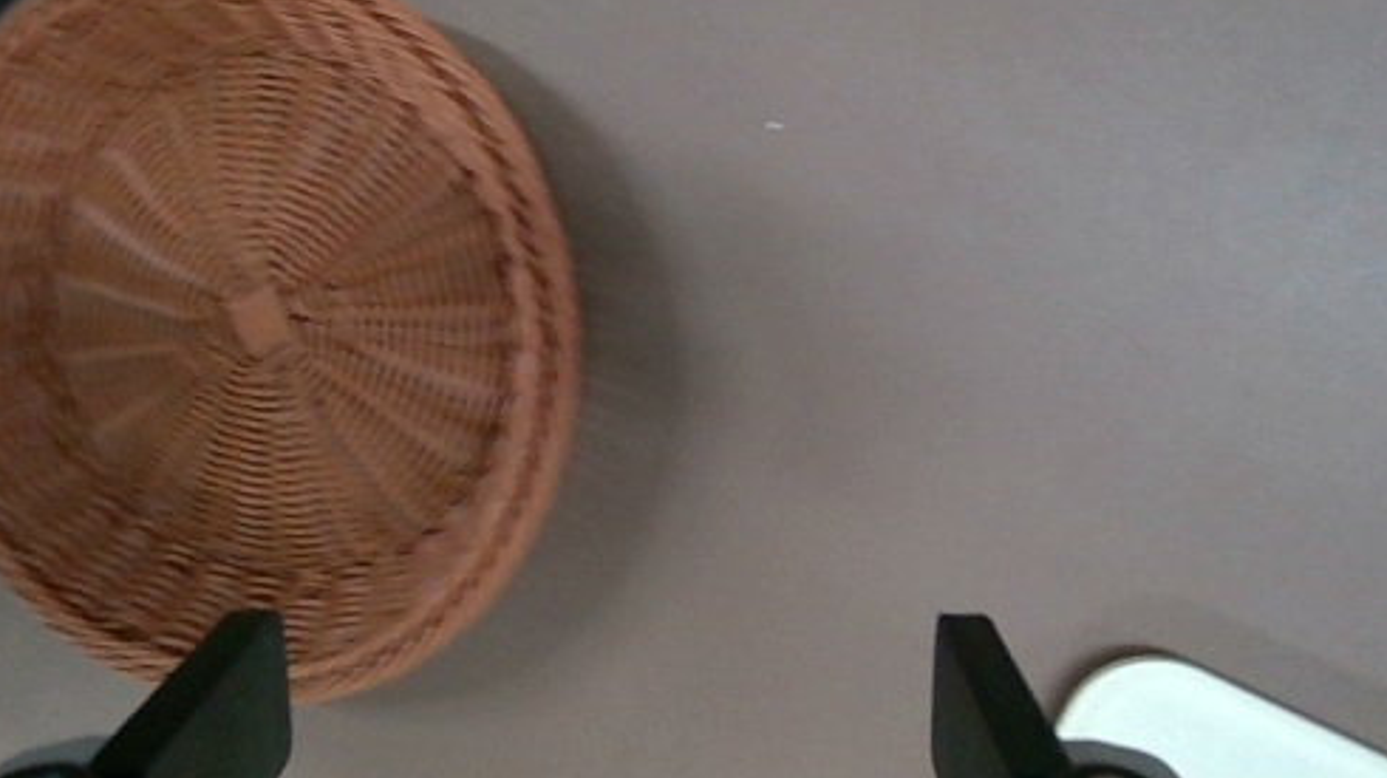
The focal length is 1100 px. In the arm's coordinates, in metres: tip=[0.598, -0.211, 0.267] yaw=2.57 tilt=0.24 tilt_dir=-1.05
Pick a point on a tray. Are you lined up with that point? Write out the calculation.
Tray: at (1374, 770)
Where the gripper would land: (811, 370)
Offset right in the image: about 0.203 m
Offset up in the image: about -0.140 m
Image right, in the arm's axes = (cos(yaw), sin(yaw)) = (cos(2.57), sin(2.57)) = (-0.841, 0.541)
Image up, in the arm's axes = (-sin(yaw), cos(yaw)) = (-0.541, -0.841)
Move = offset right * image right + offset up * image up = 0.203 * (-0.841, 0.541) + (-0.140) * (-0.541, -0.841) = (-0.095, 0.228) m
New position = tip + move = (0.598, -0.211) + (-0.095, 0.228) = (0.503, 0.017) m
Length of the move = sqrt((-0.095)^2 + 0.228^2) = 0.247 m
Lined up (within 0.02 m)? 0.247 >= 0.02, so no
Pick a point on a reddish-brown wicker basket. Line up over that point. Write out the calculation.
Reddish-brown wicker basket: at (227, 304)
Where the gripper would land: (811, 370)
Offset right in the image: about -0.240 m
Offset up in the image: about 0.025 m
Image right, in the arm's axes = (cos(yaw), sin(yaw)) = (cos(2.57), sin(2.57)) = (-0.841, 0.541)
Image up, in the arm's axes = (-sin(yaw), cos(yaw)) = (-0.541, -0.841)
Move = offset right * image right + offset up * image up = -0.240 * (-0.841, 0.541) + 0.025 * (-0.541, -0.841) = (0.188, -0.151) m
New position = tip + move = (0.598, -0.211) + (0.188, -0.151) = (0.786, -0.362) m
Length of the move = sqrt(0.188^2 + (-0.151)^2) = 0.241 m
Lined up already (within 0.02 m)? 0.241 >= 0.02, so no
